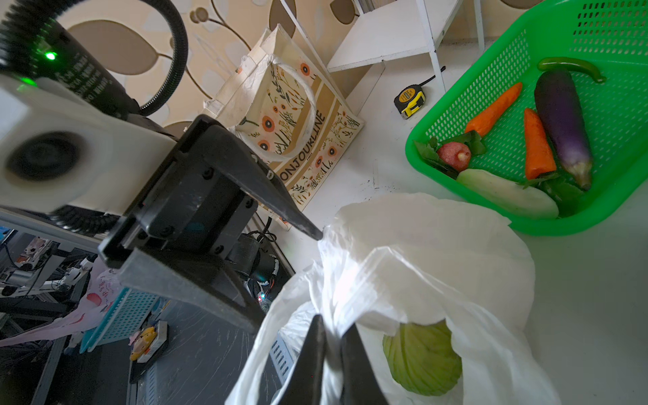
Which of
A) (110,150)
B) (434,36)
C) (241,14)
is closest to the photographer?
(110,150)

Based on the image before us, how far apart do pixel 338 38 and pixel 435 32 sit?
0.45 meters

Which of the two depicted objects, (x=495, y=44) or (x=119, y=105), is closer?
(x=119, y=105)

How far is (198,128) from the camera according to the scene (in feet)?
0.46

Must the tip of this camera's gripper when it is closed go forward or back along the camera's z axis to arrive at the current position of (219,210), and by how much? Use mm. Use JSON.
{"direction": "forward", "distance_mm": 74}

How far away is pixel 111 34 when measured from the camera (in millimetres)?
485

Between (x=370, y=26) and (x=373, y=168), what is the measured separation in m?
0.34

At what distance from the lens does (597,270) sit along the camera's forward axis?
27.4 cm

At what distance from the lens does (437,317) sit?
4.09 inches

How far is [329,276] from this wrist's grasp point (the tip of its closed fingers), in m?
0.02

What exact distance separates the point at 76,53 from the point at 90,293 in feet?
3.47

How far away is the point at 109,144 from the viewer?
0.10m

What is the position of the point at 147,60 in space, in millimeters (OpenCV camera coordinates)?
(-433, -298, 531)

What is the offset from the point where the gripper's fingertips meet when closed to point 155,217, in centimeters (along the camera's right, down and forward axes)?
(-9.8, -3.9, 3.3)

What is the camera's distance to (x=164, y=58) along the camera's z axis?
54.5 centimetres

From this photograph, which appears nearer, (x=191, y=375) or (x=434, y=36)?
(x=434, y=36)

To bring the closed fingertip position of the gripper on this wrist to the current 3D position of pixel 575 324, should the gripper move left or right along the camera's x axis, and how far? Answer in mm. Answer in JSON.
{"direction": "right", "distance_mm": 284}

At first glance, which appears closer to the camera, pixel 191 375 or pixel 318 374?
pixel 318 374

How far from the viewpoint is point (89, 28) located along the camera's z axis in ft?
1.53

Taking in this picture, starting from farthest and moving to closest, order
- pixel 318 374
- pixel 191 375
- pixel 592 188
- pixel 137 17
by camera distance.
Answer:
pixel 191 375 → pixel 137 17 → pixel 592 188 → pixel 318 374

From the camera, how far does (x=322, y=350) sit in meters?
0.07

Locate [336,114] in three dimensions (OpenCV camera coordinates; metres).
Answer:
(0.012, -0.205, 0.606)

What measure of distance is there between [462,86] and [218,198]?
1.427ft

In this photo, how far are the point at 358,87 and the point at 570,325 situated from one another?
2.395ft

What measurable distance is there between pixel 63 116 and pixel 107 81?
0.10m

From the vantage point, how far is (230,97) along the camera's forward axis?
55.5 centimetres

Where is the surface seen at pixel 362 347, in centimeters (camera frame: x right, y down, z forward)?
(1.0, 4.5, 7.2)
